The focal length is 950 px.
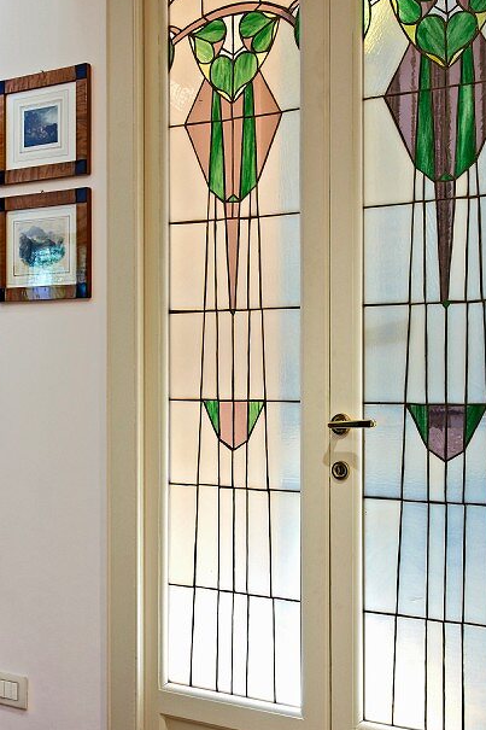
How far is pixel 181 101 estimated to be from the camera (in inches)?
99.6

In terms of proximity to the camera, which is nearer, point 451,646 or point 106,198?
point 451,646

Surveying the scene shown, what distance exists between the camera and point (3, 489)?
2780 mm

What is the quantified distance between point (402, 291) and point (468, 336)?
19 centimetres

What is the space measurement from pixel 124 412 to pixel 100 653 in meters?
0.68

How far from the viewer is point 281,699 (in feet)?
7.68

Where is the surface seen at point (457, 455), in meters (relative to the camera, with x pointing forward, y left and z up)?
(2.15, -0.48, -0.20)

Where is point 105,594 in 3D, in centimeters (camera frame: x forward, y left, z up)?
(258, 38, -63)

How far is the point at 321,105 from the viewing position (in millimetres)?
2294

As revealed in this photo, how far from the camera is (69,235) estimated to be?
2.65 metres

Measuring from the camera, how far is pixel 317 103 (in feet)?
7.53

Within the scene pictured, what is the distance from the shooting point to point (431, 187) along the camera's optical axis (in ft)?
7.17

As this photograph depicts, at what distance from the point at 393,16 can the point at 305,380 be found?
34.5 inches

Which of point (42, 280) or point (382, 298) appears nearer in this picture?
point (382, 298)

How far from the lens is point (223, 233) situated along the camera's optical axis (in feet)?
8.07

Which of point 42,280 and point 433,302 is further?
point 42,280

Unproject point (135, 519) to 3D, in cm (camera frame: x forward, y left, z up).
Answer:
(251, 29, -41)

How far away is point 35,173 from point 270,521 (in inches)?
47.2

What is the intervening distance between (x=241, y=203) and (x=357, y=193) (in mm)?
327

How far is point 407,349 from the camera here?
2.21 metres

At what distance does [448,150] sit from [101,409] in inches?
44.7
